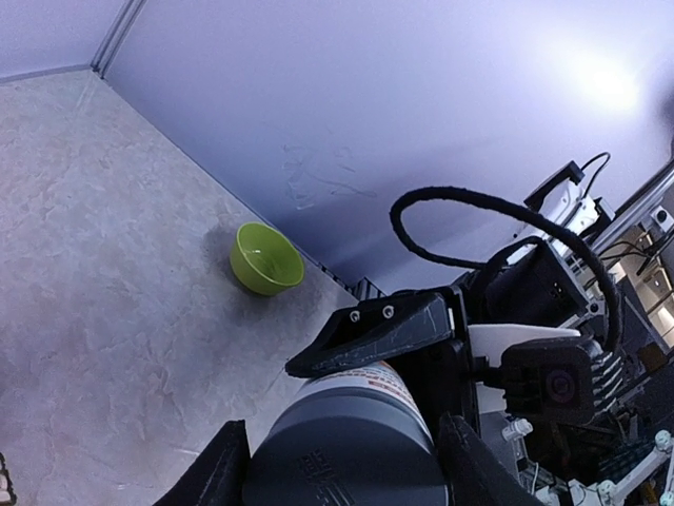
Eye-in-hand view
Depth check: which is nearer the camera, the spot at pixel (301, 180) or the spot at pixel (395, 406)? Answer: the spot at pixel (395, 406)
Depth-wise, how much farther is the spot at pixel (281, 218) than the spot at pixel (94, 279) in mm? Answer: approximately 406 mm
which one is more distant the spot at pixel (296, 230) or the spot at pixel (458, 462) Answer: the spot at pixel (296, 230)
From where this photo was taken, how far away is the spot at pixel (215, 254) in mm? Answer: approximately 502 mm
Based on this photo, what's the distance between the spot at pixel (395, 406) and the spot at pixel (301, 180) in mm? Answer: approximately 637 mm
